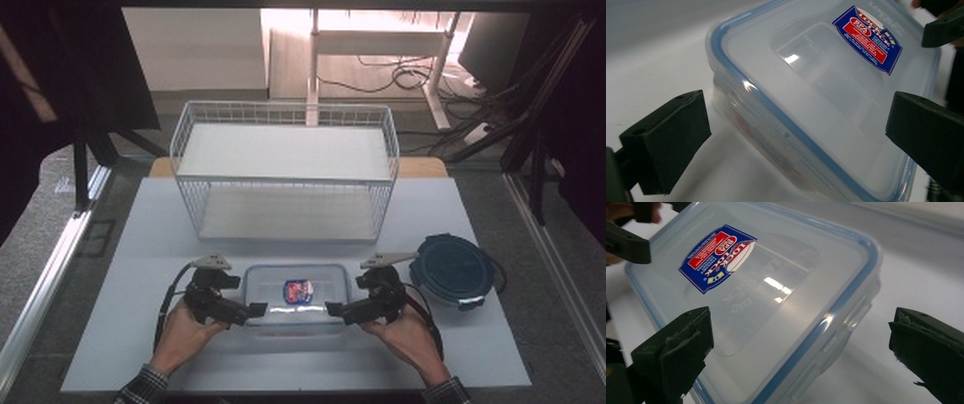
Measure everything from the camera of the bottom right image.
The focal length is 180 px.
Q: Of the two, the spot at pixel (x=624, y=234) and the spot at pixel (x=922, y=343), which is closest to the camera?
A) the spot at pixel (x=624, y=234)
B) the spot at pixel (x=922, y=343)
A: B) the spot at pixel (x=922, y=343)
Q: Of the two, the spot at pixel (x=933, y=351) and the spot at pixel (x=856, y=375), which is closest to the camera?
A) the spot at pixel (x=933, y=351)
B) the spot at pixel (x=856, y=375)
A: A) the spot at pixel (x=933, y=351)
Q: Of the two, the spot at pixel (x=954, y=324) and the spot at pixel (x=615, y=308), which is closest to the camera?
A) the spot at pixel (x=954, y=324)
B) the spot at pixel (x=615, y=308)
A: A) the spot at pixel (x=954, y=324)
